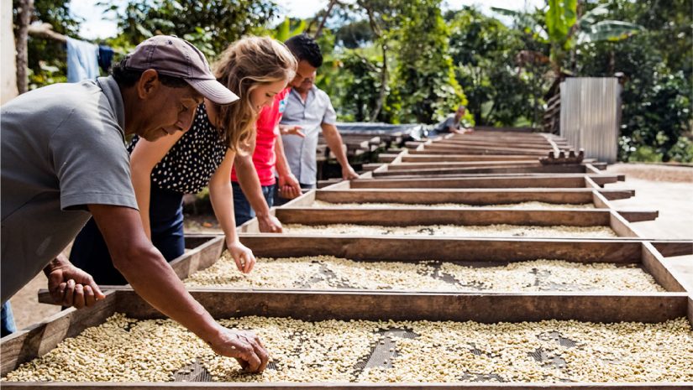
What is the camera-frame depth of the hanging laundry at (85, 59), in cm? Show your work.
Opposite edges: (75, 39), (75, 82)
True span parallel to the image plane ≈ 38.2 cm
Apparent span = 82 − 39 = 43 px
Focal length ≈ 620 px
Distance = focal length × true span / apparent span = 620 × 38.2 / 43 = 550.8 cm
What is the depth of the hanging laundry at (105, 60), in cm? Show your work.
Opposite edges: (106, 45), (106, 72)
True span parallel to the image plane ≈ 24.2 cm
Apparent span = 72 − 45 = 27 px
Distance = focal length × true span / apparent span = 620 × 24.2 / 27 = 555.7 cm
